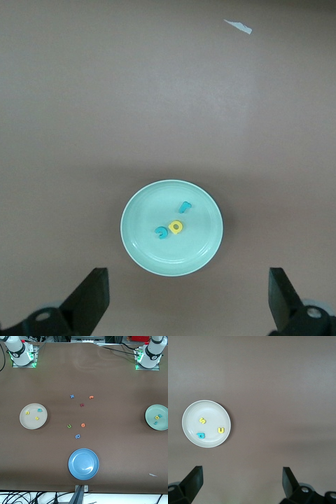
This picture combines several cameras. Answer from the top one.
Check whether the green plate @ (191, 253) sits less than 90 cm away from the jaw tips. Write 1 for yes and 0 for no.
1
